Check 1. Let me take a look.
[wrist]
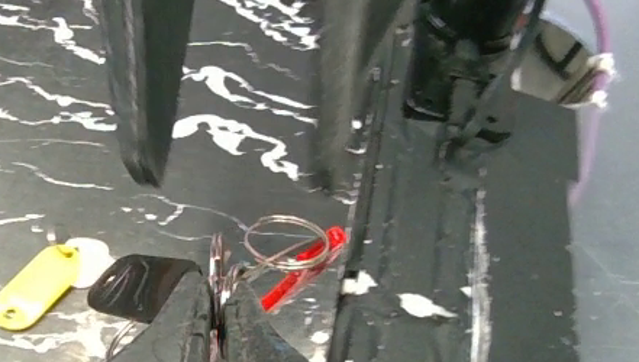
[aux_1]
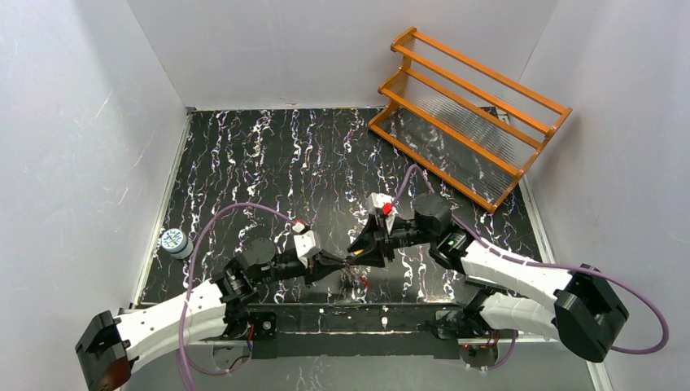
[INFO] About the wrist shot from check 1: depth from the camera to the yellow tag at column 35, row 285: 28 centimetres.
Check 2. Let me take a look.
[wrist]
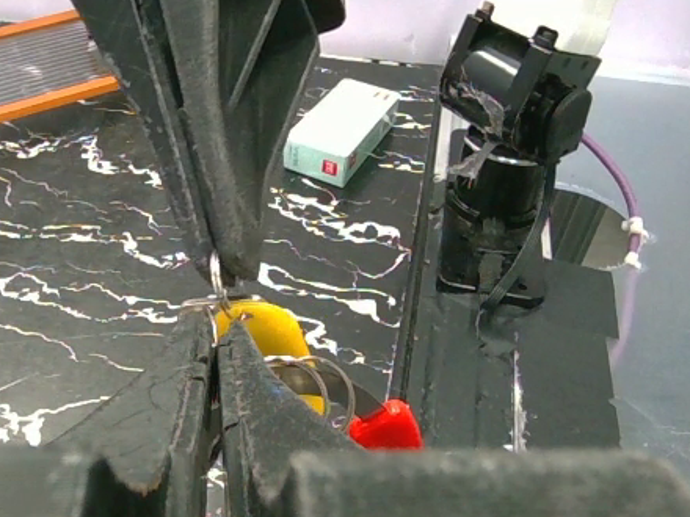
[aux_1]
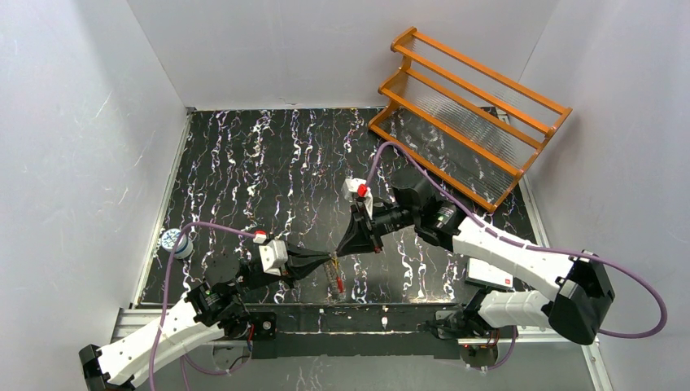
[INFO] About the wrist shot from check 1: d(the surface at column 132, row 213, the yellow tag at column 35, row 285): 6 centimetres.
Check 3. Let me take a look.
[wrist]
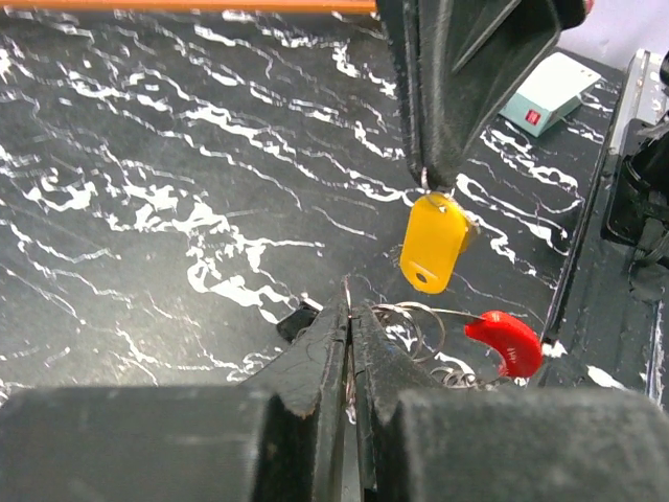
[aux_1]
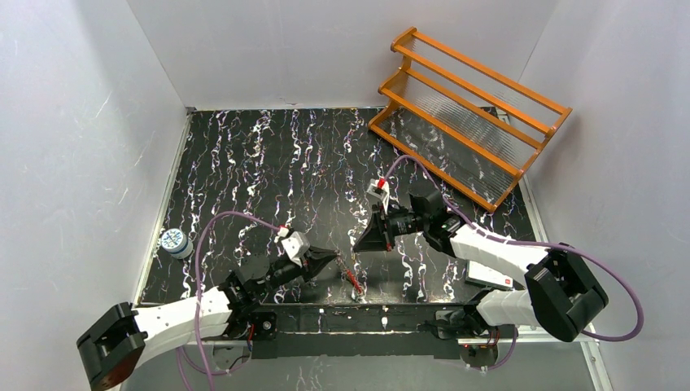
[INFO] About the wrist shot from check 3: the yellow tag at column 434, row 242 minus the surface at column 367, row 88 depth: -29 centimetres.
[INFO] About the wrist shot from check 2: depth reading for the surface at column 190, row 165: 15 centimetres.
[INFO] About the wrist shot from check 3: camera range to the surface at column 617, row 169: 41 centimetres.
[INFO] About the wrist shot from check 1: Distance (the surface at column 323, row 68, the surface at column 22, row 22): 33 centimetres.
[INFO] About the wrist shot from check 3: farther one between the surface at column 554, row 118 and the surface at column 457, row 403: The surface at column 554, row 118.
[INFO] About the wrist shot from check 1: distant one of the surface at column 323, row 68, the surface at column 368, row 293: The surface at column 368, row 293.
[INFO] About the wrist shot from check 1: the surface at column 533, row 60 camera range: 47 centimetres.
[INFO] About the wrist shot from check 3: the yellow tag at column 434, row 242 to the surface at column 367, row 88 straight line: 33 centimetres.
